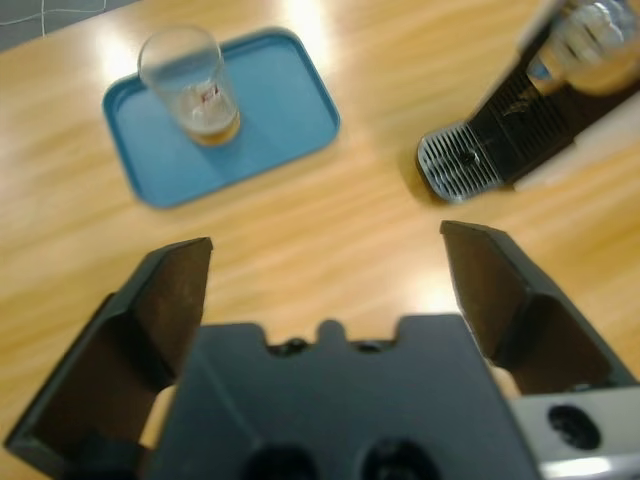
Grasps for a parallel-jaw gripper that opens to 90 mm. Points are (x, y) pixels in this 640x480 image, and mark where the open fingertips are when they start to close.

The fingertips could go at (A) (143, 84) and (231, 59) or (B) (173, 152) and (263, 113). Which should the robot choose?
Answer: A

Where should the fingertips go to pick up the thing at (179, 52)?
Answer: [[151, 105], [235, 67]]

